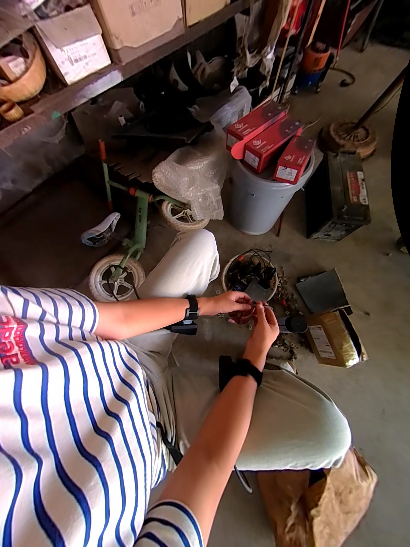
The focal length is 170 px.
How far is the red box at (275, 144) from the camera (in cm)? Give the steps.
Endpoints: (245, 165), (299, 120)
Real size ≈ 26.3 cm
Size in the image = √((299 - 245)² + (165 - 120)²) = 70 px
Depth = focal length × real size / size in the image = 170 × 26.3 / 70 = 63.9 cm
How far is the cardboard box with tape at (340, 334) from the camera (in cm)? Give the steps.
Endpoints: (323, 313), (348, 368)
Real size ≈ 24.1 cm
Size in the image = √((348 - 323)² + (368 - 313)²) = 60 px
Depth = focal length × real size / size in the image = 170 × 24.1 / 60 = 68.3 cm
